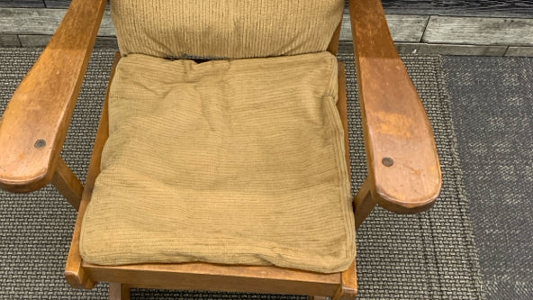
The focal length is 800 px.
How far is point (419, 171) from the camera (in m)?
0.750
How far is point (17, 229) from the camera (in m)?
1.125
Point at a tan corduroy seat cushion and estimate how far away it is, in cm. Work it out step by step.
Pixel: (223, 166)
Opposite edges: (99, 174), (345, 160)
Apparent size = sqrt((345 - 99)^2 + (174 - 160)^2) = 246 px
Actual size: about 27.3 cm
Distance = focal length * actual size / apparent size = 800 * 27.3 / 246 = 88.8 cm
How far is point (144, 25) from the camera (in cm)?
96.6
